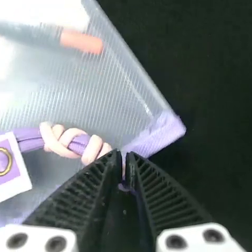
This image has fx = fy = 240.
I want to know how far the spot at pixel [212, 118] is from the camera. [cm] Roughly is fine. It's 17 centimetres away.
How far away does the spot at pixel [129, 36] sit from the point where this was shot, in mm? That's 169 millimetres.
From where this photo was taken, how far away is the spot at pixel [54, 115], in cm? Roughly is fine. Roughly 16 centimetres from the viewpoint.
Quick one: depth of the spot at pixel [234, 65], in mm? Looks like 175 millimetres.
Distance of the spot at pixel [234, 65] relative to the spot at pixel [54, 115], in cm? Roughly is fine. Around 14 centimetres, point to point.
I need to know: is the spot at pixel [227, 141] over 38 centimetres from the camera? No.
